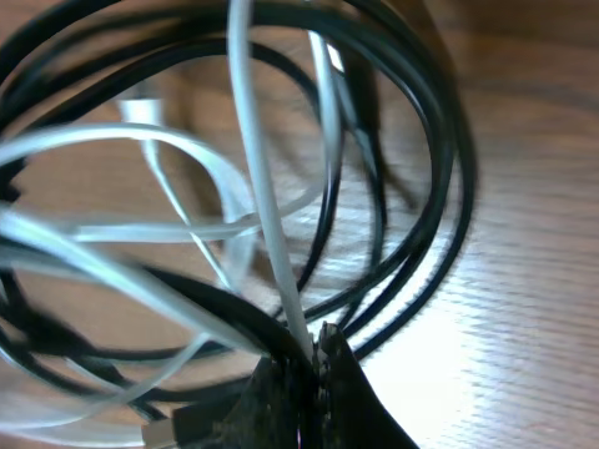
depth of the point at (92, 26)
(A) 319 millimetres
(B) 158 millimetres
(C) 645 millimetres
B
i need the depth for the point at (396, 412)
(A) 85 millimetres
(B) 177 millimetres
B
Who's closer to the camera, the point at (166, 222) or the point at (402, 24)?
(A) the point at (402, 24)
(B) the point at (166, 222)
A
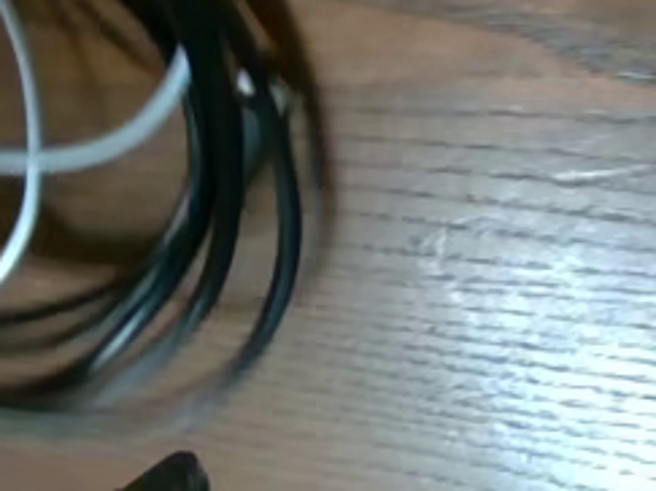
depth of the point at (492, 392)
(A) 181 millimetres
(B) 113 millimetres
A
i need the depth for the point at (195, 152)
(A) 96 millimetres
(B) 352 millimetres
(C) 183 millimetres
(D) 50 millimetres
C
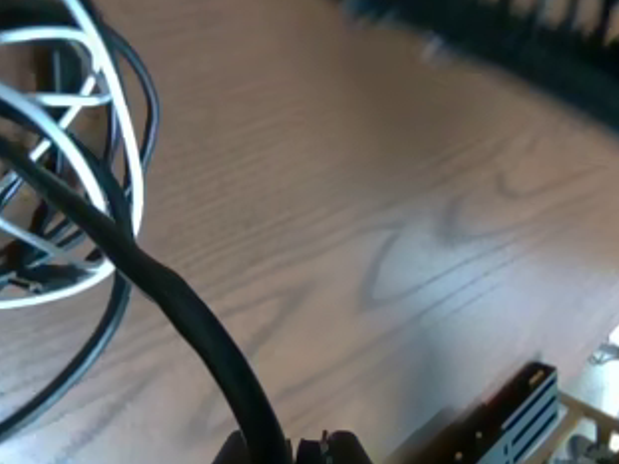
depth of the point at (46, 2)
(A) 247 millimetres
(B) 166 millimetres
A
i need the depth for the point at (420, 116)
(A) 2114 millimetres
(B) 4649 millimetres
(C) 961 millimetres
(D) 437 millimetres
D
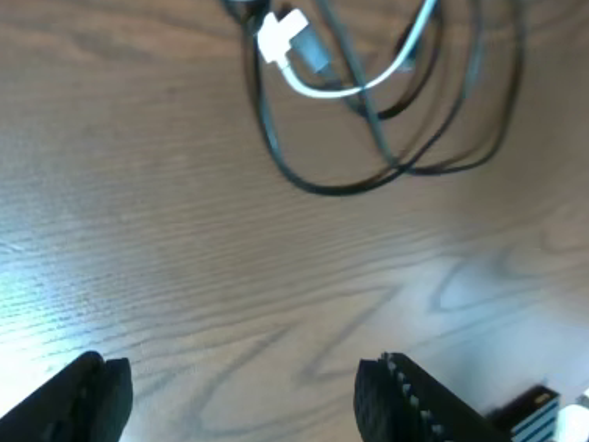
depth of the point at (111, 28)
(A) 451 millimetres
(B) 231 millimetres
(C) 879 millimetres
B
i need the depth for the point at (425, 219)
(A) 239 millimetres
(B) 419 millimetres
B
